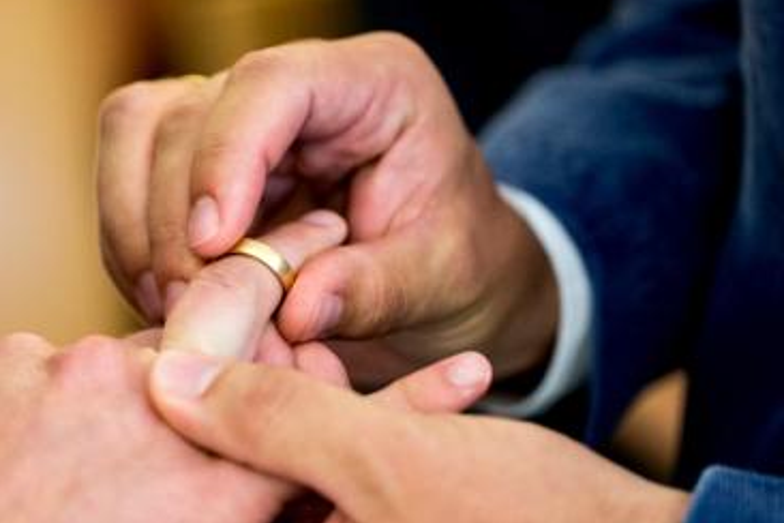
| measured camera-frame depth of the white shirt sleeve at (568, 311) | 57.6 centimeters |
